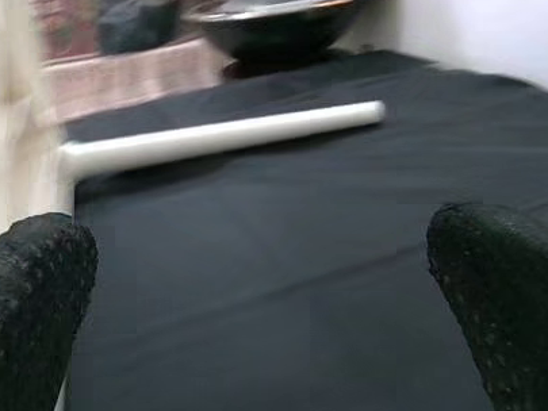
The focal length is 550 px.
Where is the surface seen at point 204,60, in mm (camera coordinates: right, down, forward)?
(-156, -325, 1211)

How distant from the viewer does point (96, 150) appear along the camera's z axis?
1.788 feet

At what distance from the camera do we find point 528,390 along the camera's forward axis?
0.257 ft

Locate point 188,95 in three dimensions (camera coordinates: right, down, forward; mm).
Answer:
(-131, -168, 825)

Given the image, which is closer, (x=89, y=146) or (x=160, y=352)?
(x=160, y=352)

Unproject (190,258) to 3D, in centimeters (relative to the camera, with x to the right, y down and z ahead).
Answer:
(-6.5, 4.1, 41.8)

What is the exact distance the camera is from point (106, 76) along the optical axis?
1152 mm

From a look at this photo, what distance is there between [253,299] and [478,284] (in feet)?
0.937

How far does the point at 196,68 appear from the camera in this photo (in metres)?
1.208

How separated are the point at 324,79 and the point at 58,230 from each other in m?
0.775

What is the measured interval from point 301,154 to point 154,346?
0.305 m

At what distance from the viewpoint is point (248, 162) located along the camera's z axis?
0.575m

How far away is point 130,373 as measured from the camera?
1.015 feet

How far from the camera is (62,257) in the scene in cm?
8.4

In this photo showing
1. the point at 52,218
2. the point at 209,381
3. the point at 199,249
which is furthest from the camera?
the point at 199,249

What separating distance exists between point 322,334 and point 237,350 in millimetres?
51

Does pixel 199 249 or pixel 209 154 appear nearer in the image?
pixel 199 249

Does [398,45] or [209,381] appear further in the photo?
[398,45]

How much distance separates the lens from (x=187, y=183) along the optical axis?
1.784ft

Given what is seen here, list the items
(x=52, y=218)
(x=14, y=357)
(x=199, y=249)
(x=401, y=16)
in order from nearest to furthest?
(x=14, y=357), (x=52, y=218), (x=199, y=249), (x=401, y=16)

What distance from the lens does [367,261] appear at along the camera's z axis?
0.397 metres

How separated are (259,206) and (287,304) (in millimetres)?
144

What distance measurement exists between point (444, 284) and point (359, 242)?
319 mm
